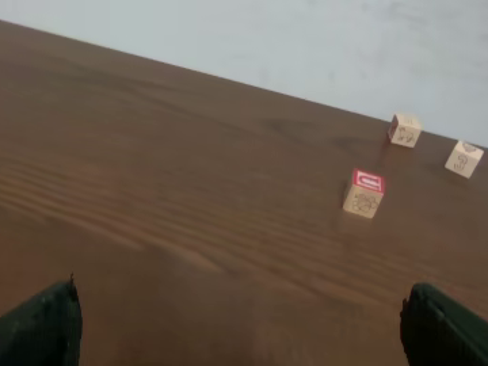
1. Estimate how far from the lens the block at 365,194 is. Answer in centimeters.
40.5 centimeters
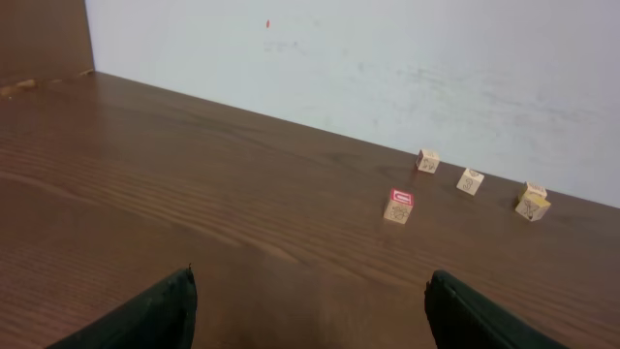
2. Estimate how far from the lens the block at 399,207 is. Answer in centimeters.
40.5 centimeters
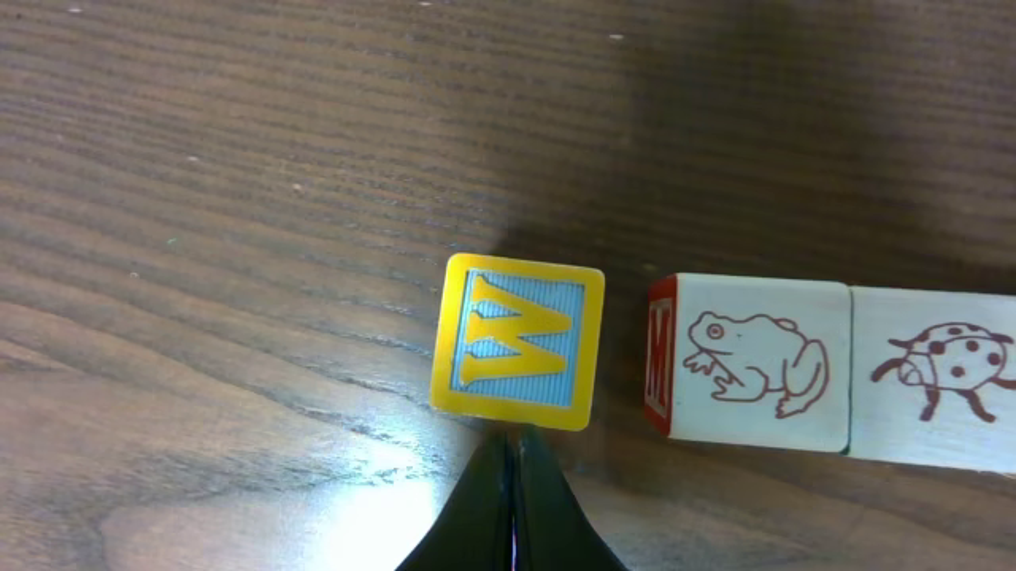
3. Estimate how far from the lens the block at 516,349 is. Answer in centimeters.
9.5 centimeters
